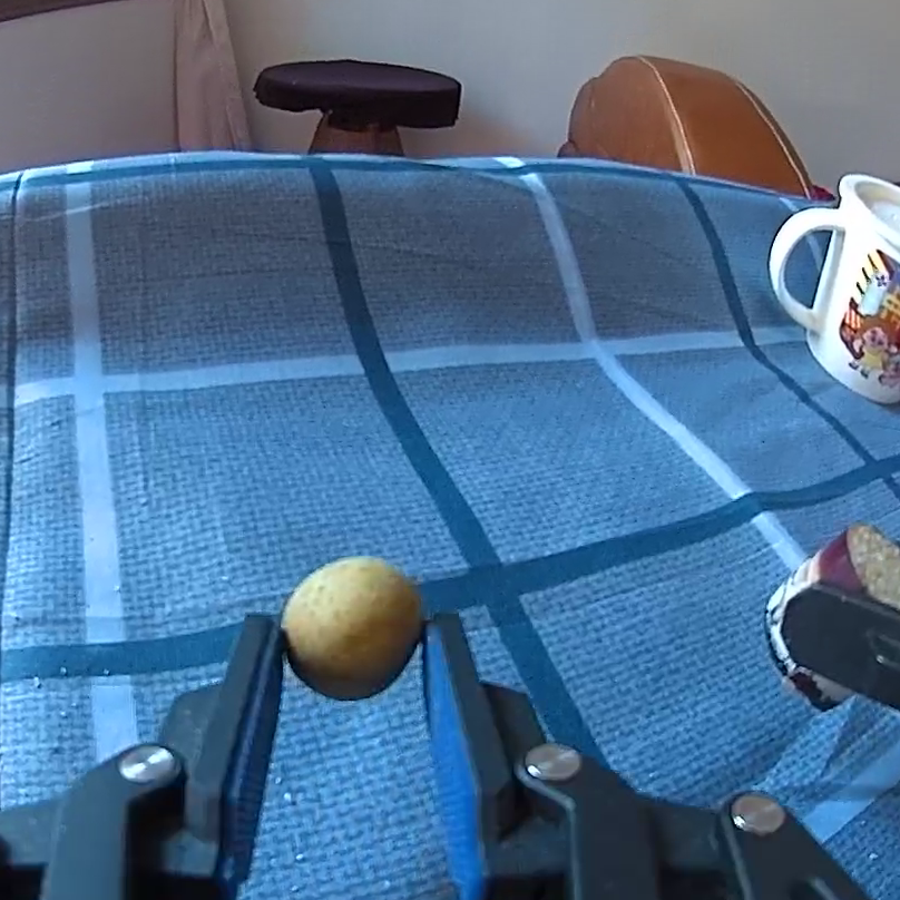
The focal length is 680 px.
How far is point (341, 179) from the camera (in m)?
0.276
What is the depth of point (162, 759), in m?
0.080
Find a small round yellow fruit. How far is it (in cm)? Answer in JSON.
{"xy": [351, 628], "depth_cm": 11.2}
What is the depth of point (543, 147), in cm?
212.6
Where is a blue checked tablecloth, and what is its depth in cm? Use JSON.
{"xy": [170, 414], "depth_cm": 22.2}
